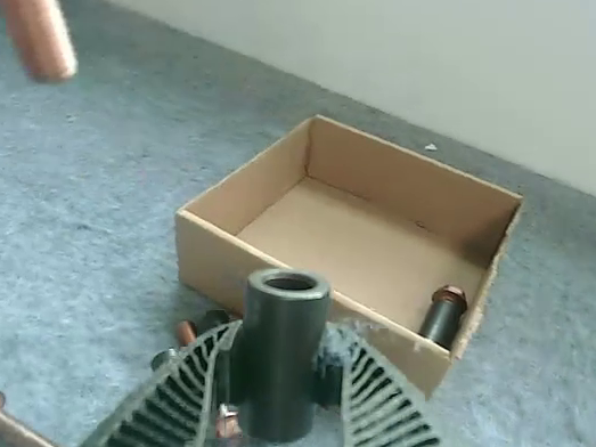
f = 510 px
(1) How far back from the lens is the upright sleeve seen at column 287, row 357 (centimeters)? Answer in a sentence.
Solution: The distance from the camera to the upright sleeve seen at column 287, row 357 is 10.4 cm.
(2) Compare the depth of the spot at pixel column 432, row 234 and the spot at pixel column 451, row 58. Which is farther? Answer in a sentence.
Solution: When the spot at pixel column 432, row 234 and the spot at pixel column 451, row 58 are compared by camera distance, the farther is the spot at pixel column 451, row 58.
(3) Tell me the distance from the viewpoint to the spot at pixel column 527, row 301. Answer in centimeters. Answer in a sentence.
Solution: The depth at the spot at pixel column 527, row 301 is 32.6 cm.
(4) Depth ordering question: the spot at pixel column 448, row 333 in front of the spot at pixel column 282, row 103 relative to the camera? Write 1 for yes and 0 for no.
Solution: 1
